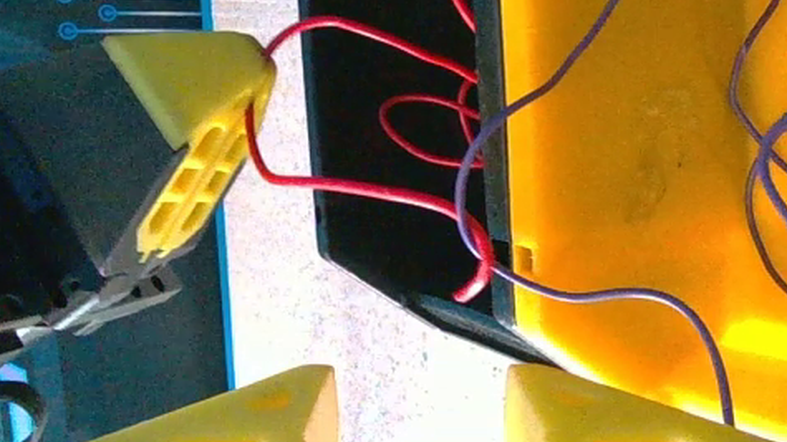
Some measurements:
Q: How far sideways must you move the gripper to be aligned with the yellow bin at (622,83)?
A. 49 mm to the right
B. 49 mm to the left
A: A
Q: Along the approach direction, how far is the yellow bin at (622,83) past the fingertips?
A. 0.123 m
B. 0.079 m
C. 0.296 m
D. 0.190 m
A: B
